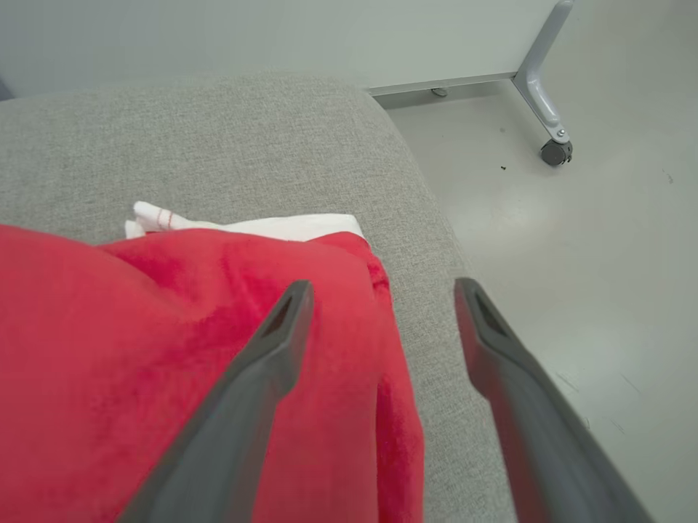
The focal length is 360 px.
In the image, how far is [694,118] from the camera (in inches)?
36.31

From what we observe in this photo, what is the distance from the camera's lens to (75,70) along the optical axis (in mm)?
475

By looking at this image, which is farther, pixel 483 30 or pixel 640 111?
pixel 640 111

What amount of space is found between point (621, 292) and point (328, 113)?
68.1 cm

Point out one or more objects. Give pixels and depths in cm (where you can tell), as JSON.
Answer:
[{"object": "caster", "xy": [552, 152]}, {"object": "garment", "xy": [86, 348]}, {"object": "pale floor", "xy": [631, 253], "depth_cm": 68.3}]

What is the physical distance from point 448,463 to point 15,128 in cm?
28.4

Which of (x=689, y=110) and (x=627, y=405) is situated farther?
(x=689, y=110)

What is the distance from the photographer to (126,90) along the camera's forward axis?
220mm

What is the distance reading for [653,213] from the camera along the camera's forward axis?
0.73 meters

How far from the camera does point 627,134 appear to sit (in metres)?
0.85

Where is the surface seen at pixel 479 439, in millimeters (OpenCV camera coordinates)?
(65, 88, 173)

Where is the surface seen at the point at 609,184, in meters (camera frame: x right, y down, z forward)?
(0.591, -0.176, 0.766)

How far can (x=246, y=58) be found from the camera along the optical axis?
0.53 meters

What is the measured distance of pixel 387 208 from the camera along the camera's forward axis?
22.0cm

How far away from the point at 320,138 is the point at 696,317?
82.4 cm

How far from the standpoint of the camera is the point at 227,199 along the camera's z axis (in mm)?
199

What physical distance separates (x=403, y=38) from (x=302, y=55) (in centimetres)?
16.9

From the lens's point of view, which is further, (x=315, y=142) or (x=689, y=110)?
(x=689, y=110)
